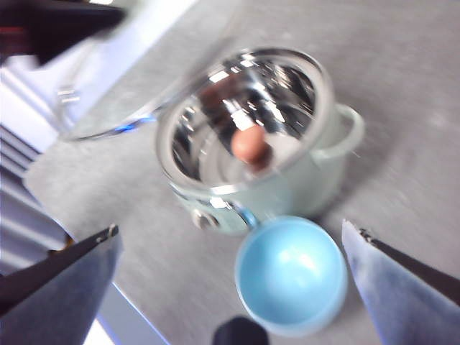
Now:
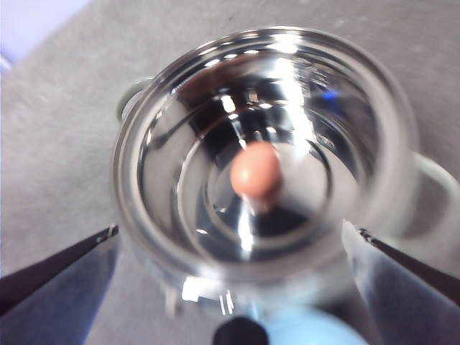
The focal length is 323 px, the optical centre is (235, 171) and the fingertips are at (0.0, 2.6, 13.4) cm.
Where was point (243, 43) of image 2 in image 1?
[228, 64]
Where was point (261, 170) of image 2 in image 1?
[252, 141]
